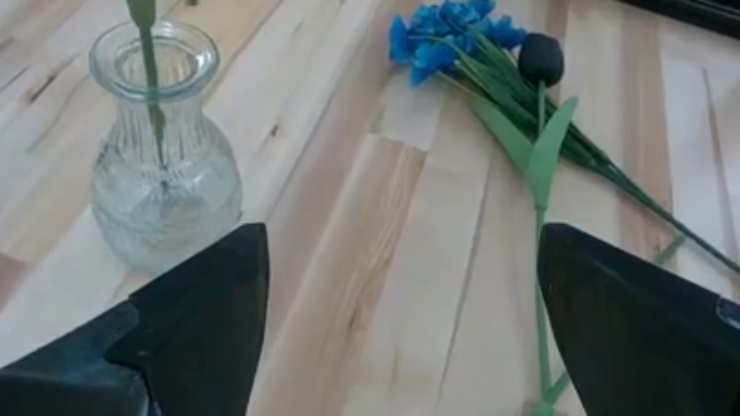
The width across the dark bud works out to 34 millimetres.
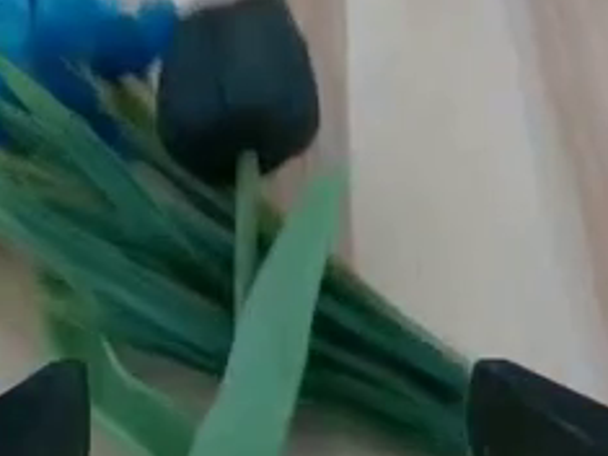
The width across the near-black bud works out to 35 millimetres.
